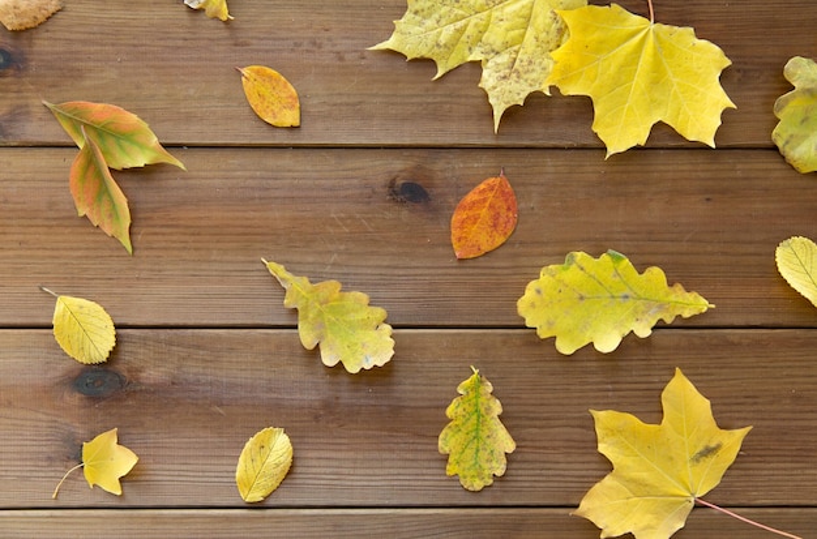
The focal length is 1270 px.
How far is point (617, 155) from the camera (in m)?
0.843
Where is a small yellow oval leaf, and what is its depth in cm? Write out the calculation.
Position in the image: (264, 463)
Endpoints: (244, 500), (281, 428)
Apparent size = sqrt((281 - 244)**2 + (500 - 428)**2) = 81 px
Real size ~ 5.3 cm
Depth = focal length * real size / apparent size = 1270 * 5.3 / 81 = 83.1 cm
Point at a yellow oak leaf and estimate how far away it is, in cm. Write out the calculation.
Position in the image: (601, 300)
Endpoints: (517, 306), (713, 306)
Apparent size = 713 - 517 = 196 px
Real size ~ 12.8 cm
Depth = focal length * real size / apparent size = 1270 * 12.8 / 196 = 82.9 cm
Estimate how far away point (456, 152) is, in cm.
84.2
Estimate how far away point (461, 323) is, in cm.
84.3
